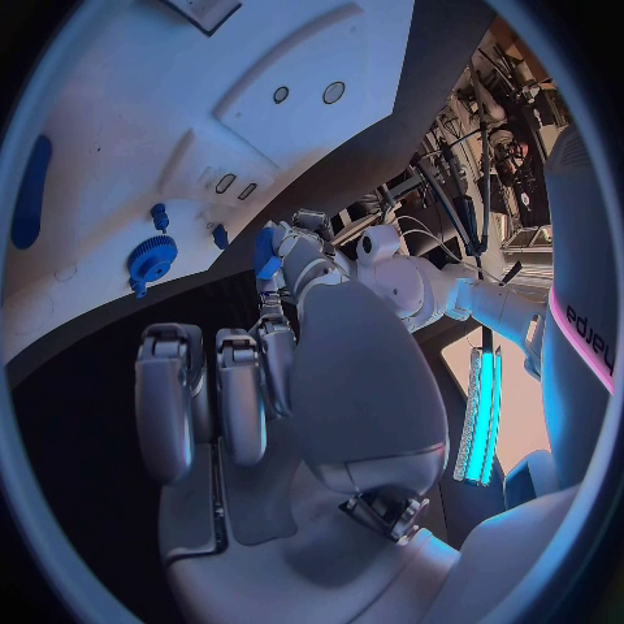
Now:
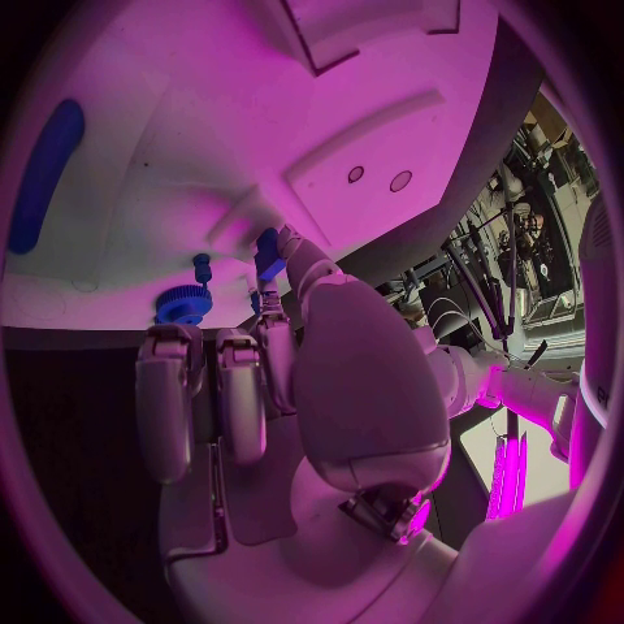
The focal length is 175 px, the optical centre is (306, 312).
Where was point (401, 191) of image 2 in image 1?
[337, 102]
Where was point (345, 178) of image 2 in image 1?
[270, 100]
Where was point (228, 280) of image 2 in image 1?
[186, 223]
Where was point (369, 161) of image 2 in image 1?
[292, 80]
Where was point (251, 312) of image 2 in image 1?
[216, 250]
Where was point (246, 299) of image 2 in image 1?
[207, 237]
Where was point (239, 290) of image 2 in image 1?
[199, 231]
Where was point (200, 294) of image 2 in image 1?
[164, 242]
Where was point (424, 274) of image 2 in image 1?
[399, 194]
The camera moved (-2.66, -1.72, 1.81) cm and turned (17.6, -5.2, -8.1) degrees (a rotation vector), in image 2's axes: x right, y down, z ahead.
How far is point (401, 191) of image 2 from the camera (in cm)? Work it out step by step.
In image 1: (337, 102)
Lens distortion: too large to triangulate
Depth ≈ 13.2 cm
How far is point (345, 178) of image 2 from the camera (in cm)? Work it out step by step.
In image 1: (270, 100)
Lens distortion: too large to triangulate
Depth ≈ 10.2 cm
